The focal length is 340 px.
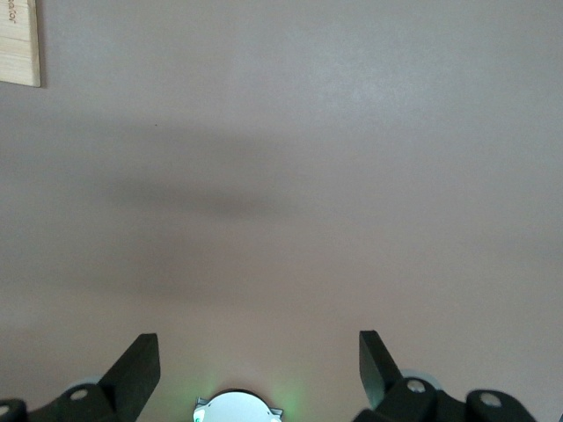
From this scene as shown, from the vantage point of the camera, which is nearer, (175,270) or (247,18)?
(247,18)

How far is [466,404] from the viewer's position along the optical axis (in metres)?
0.10

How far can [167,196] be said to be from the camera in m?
0.59

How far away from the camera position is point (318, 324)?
2.169ft

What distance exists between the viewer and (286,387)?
709mm

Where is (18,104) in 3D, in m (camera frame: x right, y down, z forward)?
(-0.433, -0.176, 0.549)

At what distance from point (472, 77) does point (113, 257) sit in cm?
68.2

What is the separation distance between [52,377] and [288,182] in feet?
2.16

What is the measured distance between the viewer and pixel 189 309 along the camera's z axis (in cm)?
65.7

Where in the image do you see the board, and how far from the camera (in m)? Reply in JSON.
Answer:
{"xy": [19, 43], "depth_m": 0.511}

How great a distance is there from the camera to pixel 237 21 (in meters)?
0.51

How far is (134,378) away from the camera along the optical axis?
12.3cm

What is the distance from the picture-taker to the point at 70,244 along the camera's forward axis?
2.046ft

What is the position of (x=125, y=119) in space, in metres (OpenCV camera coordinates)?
(-0.259, -0.153, 0.553)

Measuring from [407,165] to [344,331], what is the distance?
1.111 feet

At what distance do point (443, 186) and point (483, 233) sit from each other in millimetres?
117
